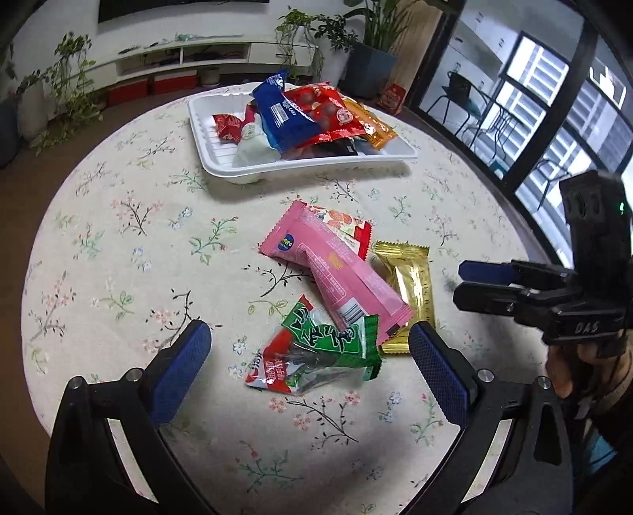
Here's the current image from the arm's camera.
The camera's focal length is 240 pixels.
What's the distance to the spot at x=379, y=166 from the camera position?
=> approx. 30.9 cm
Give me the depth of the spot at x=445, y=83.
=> approx. 221.0 cm
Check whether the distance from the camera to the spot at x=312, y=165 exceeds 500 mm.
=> no
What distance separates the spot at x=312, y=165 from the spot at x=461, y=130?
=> approx. 331.4 cm
